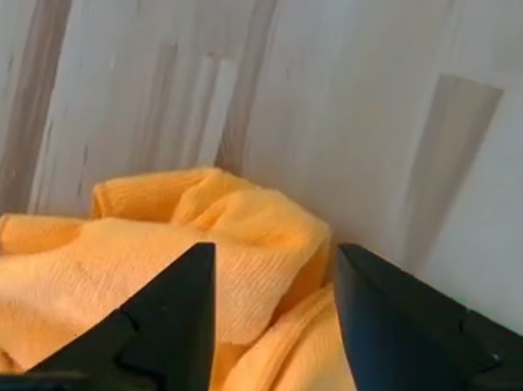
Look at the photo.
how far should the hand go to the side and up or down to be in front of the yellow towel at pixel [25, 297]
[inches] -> left: 4.1 / down: 2.9
